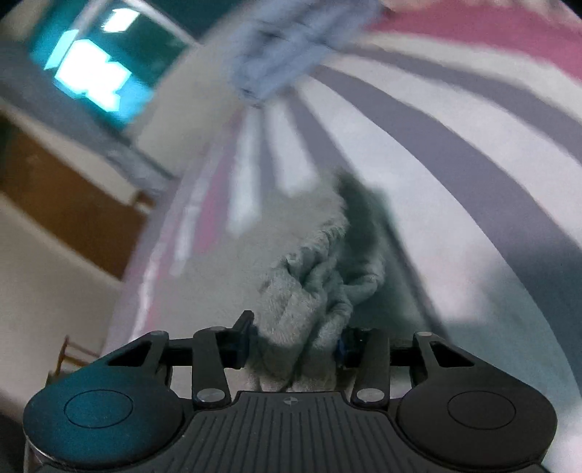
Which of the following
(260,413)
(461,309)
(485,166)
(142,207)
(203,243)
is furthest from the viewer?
(142,207)

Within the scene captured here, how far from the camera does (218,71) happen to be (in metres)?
1.326

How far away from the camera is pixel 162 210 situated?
40.84 inches

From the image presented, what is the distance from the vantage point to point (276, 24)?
0.571 meters

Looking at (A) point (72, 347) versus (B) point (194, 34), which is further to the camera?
(A) point (72, 347)

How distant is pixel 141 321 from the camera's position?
57.1 cm

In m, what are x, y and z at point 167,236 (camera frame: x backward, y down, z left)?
(-0.747, -0.042, 0.377)

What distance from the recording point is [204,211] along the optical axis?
593 millimetres

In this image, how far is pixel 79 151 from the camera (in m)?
1.366

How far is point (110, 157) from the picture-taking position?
140.2 centimetres

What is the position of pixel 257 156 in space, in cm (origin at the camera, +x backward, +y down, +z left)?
(-53.7, -19.7, 7.6)

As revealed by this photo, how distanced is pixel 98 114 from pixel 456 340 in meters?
2.135

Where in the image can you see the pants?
(309, 262)

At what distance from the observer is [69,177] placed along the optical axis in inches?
56.86

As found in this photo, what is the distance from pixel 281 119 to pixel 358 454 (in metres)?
0.631

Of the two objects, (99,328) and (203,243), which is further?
(99,328)

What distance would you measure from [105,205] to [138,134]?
616mm

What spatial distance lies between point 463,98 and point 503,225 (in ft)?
0.574
